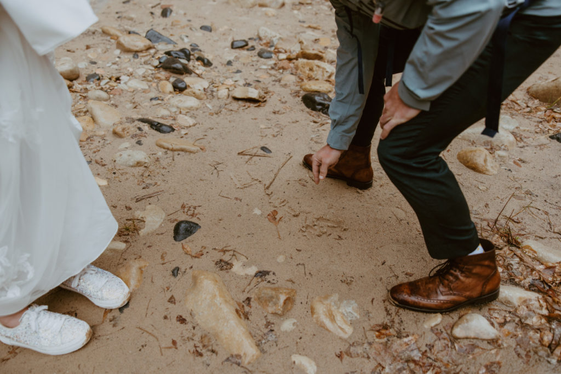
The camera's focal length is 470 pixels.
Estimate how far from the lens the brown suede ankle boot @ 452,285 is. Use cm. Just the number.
128
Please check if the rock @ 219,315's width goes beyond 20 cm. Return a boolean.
false
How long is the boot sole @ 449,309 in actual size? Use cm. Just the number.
30
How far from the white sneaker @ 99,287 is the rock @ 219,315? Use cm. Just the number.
34
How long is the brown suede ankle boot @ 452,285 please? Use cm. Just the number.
30
